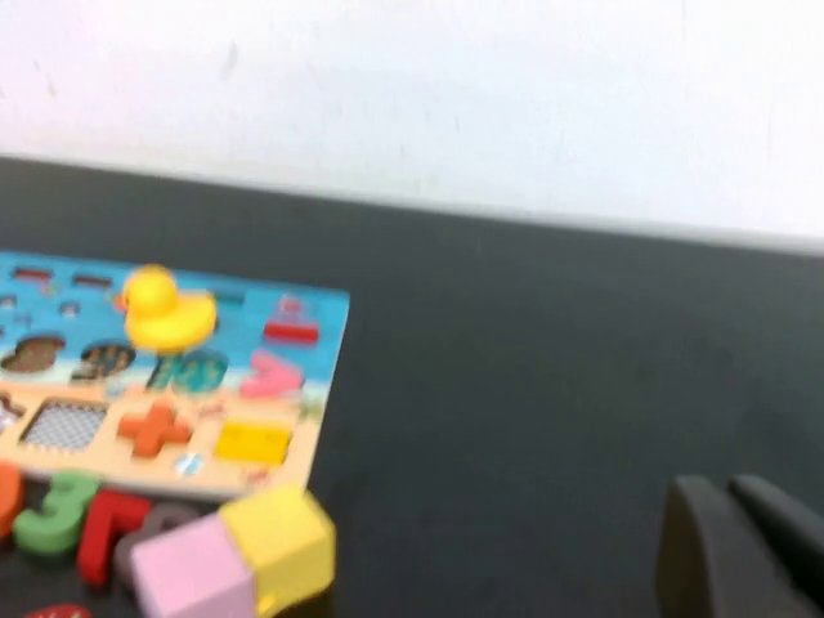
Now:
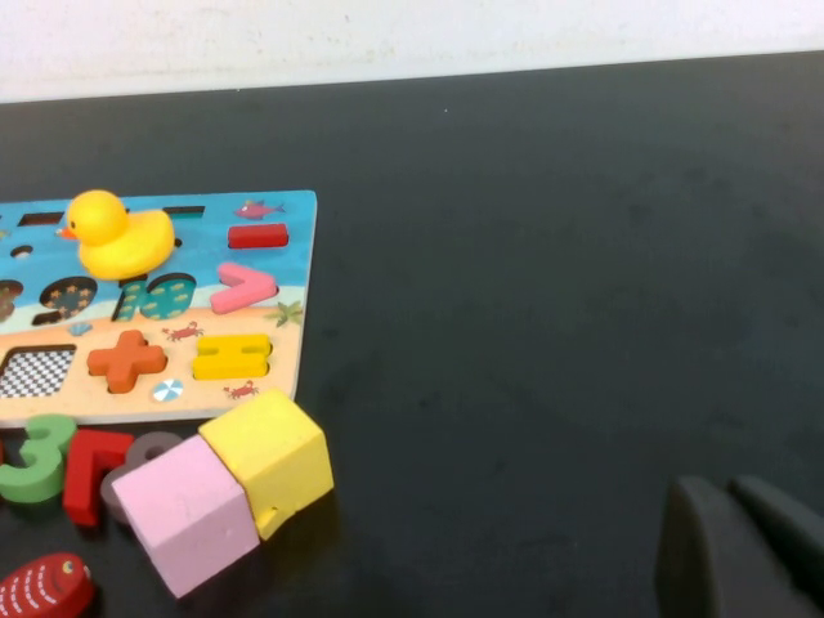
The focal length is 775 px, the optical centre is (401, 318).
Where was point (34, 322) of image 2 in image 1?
[72, 376]
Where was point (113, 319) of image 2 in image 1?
[148, 385]
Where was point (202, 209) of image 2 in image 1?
[243, 297]
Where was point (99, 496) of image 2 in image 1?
[112, 556]
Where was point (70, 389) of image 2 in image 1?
[97, 446]
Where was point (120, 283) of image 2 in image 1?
[158, 353]
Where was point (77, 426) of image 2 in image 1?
[100, 485]
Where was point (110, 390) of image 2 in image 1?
[135, 454]
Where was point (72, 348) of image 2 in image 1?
[105, 407]
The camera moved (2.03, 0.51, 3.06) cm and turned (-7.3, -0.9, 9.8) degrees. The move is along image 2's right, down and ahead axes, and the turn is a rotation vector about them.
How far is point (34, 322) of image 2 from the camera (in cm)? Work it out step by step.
Same point in image 1: (72, 376)
Lens distortion: small
With the camera's turn undone = (72, 376) rotated by (7.3, 0.9, -9.8) degrees = (94, 331)
Shift in x = 94 − 34 = 60 px
Pixels from centre = 94 − 401 = -307 px
Depth = (focal length × move right − pixels from centre × move ahead) ÷ shift = (775 × 2.03 − (-307) × 3.06) ÷ 60 = (1573.25 − (-939.42)) ÷ 60 = 2512.67 ÷ 60 = 41.9 cm
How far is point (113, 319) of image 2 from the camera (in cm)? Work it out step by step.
Same point in image 1: (148, 385)
Lens distortion: small
With the camera's turn undone = (148, 385) rotated by (7.3, 0.9, -9.8) degrees = (169, 327)
Shift in x = 169 − 113 = 56 px
Pixels from centre = 169 − 401 = -232 px
Depth = (focal length × move right − pixels from centre × move ahead) ÷ shift = (775 × 2.03 − (-232) × 3.06) ÷ 56 = (1573.25 − (-709.92)) ÷ 56 = 2283.17 ÷ 56 = 40.8 cm
